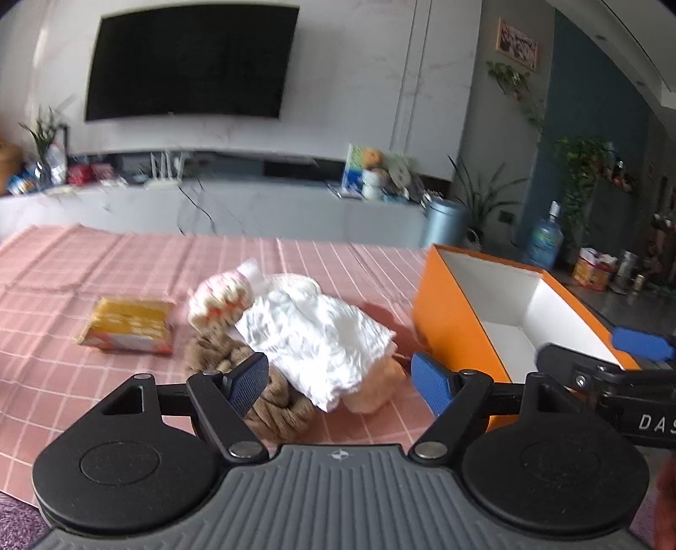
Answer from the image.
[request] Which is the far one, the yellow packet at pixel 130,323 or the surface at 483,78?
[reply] the surface at 483,78
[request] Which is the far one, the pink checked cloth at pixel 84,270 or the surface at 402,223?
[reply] the surface at 402,223
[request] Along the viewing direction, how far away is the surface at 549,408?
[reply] approx. 0.076 m
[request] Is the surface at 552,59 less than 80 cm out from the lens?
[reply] no
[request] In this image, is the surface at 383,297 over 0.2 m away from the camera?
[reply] yes
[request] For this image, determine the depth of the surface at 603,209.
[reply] approx. 1.939 m
